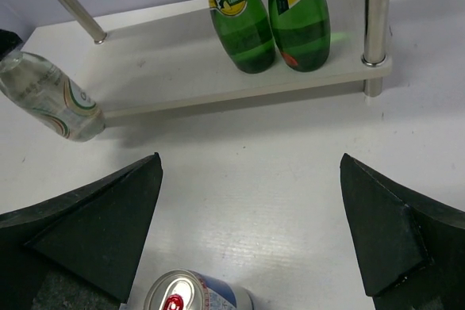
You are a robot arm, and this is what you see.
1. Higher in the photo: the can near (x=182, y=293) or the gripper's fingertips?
the gripper's fingertips
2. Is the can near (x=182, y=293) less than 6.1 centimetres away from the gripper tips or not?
no
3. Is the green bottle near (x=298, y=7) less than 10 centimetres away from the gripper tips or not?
no
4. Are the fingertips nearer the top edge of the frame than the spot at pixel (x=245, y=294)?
yes
